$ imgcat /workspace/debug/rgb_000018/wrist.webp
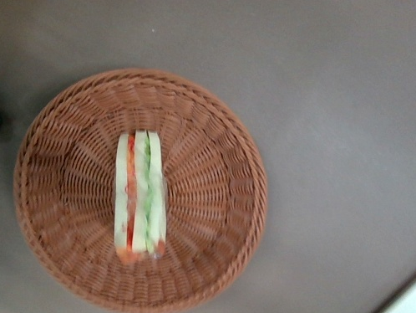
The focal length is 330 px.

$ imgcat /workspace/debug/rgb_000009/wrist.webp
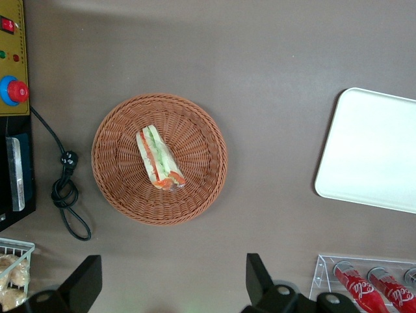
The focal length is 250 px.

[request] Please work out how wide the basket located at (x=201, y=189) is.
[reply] 29 centimetres
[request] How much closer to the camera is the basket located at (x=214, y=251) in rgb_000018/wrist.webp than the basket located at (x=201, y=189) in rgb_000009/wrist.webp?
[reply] 17 centimetres
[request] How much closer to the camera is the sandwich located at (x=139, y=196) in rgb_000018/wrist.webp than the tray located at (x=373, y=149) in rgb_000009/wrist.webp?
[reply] 27 centimetres
